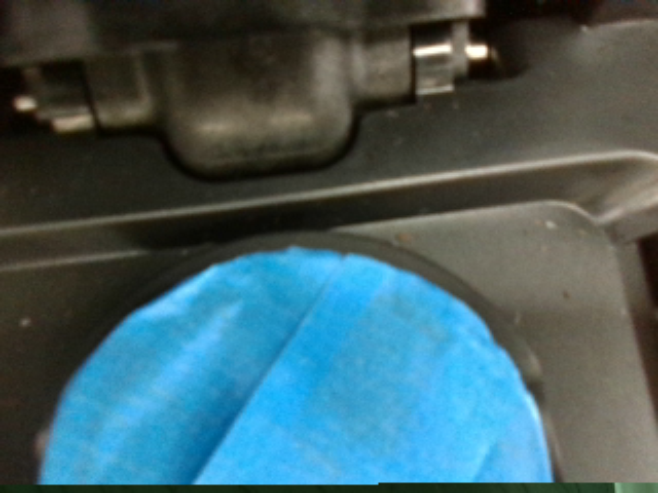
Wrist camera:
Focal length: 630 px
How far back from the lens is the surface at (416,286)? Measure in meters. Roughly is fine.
Estimated at 0.07 metres.
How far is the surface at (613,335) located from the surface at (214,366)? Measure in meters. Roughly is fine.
It comes to 0.05 metres.
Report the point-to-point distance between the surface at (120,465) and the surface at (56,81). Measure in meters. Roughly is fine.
Somewhere around 0.04 metres.
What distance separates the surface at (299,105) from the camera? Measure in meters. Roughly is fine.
Estimated at 0.07 metres.
